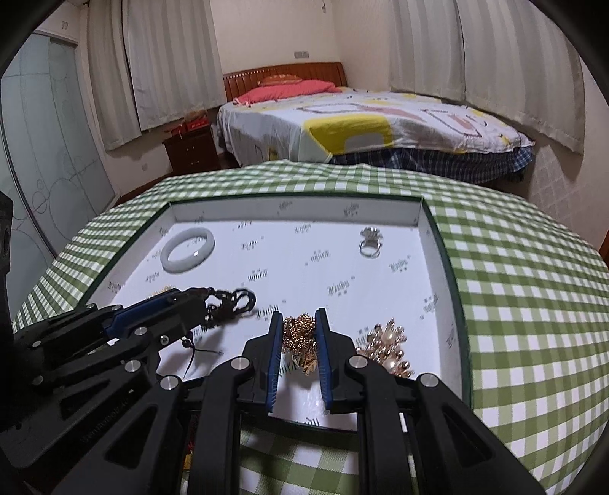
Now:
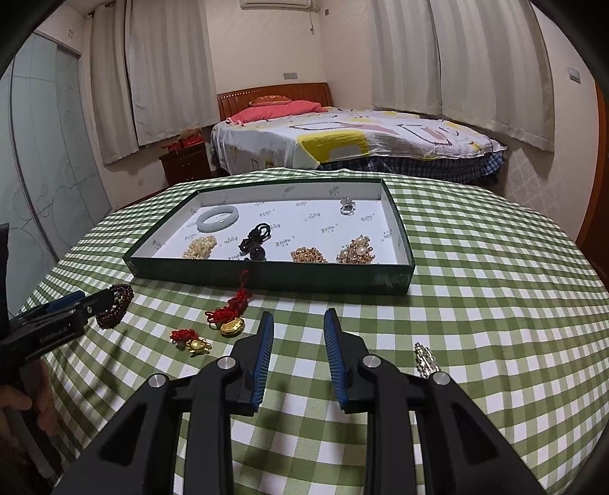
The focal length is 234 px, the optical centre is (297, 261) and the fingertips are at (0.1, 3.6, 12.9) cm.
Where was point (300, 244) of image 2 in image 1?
[295, 313]
